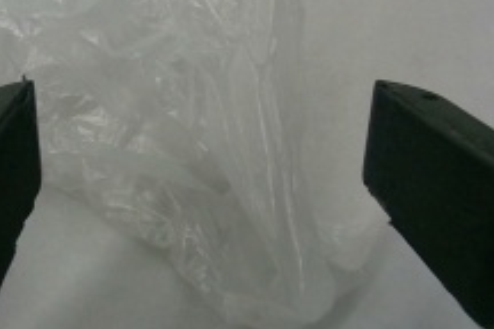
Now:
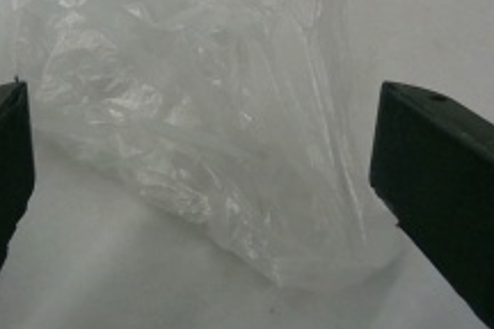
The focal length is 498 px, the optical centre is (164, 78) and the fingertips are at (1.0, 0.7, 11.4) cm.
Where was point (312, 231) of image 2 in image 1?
[264, 266]
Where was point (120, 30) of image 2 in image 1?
[77, 58]
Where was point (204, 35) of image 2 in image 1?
[164, 63]
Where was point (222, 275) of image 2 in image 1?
[185, 300]
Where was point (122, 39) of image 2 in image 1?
[81, 67]
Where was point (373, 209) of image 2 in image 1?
[316, 254]
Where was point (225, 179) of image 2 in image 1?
[185, 205]
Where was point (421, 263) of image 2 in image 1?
[384, 286]
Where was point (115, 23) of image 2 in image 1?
[73, 51]
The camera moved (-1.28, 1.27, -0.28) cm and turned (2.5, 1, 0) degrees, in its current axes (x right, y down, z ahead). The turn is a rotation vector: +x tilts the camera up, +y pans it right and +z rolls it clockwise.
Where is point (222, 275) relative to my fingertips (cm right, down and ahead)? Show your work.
Match in image 1: (185, 300)
Lens distortion: small
With the camera's turn undone = (185, 300) rotated by (-2.5, -1, 0) degrees = (177, 326)
Shift in y = 326 - 275 = 51 px
Pixels from centre = 326 - 78 = 248 px
Depth = (focal length × move down - pixels from centre × move ahead) / shift = (498 × 1.27 - 248 × (-0.28)) / 51 = (632.46 - (-69.44)) / 51 = 701.9 / 51 = 13.8 cm
Right of the camera = (x - centre x) × depth / focal length = (222 - 164) × 13.8 / 498 = 1.6 cm
Down from the camera = (y - centre y) × depth / focal length = (275 - 78) × 13.8 / 498 = 5.5 cm
From the fingertips = (right, down, depth) - fingertips = (1.6, 5.5, 13.8) - (1.0, 0.7, 11.4) = (0.6, 4.8, 2.4) cm
Between the fingers? no
